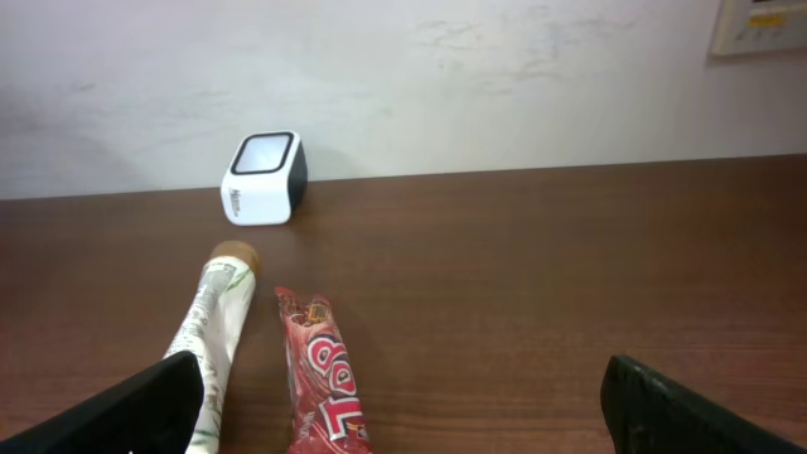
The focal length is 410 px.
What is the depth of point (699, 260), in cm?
38.2
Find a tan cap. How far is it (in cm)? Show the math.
Position in the image: (236, 250)
Opposite edges: (218, 246), (260, 263)
Apparent size = √((260 - 218)² + (263 - 246)²) = 45 px
Real size ≈ 4.3 cm
Distance from the camera = focal length · real size / apparent size = 410 · 4.3 / 45 = 39.2 cm
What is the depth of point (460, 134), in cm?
59.6
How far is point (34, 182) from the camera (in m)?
0.71
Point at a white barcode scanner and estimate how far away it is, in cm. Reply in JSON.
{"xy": [265, 182], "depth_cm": 51.2}
